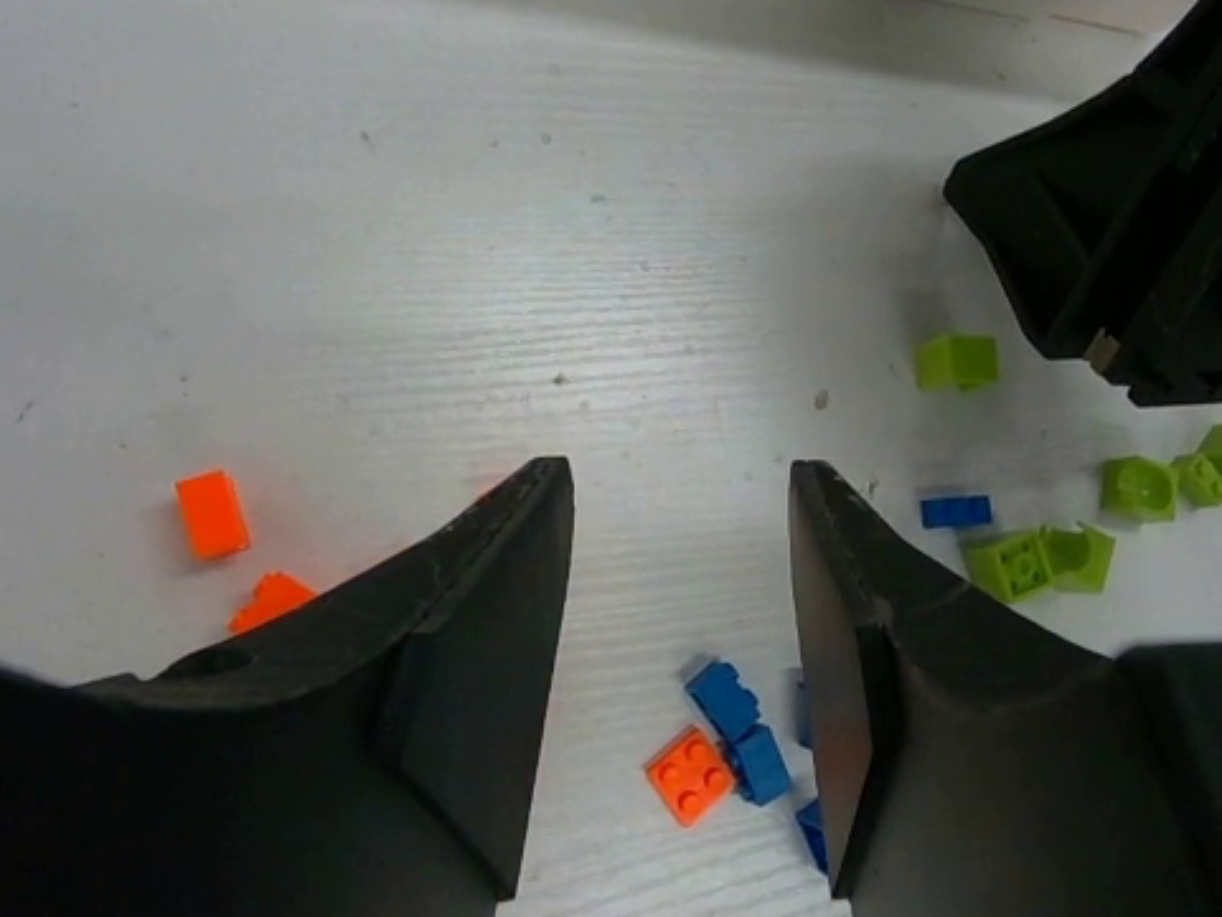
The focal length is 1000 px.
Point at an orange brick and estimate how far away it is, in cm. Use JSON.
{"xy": [689, 776], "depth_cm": 23.1}
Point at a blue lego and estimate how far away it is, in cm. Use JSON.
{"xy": [717, 689], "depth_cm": 23.4}
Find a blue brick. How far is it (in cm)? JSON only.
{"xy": [938, 511], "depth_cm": 26.5}
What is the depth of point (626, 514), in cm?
24.1
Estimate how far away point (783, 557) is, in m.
0.254
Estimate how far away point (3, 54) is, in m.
0.212
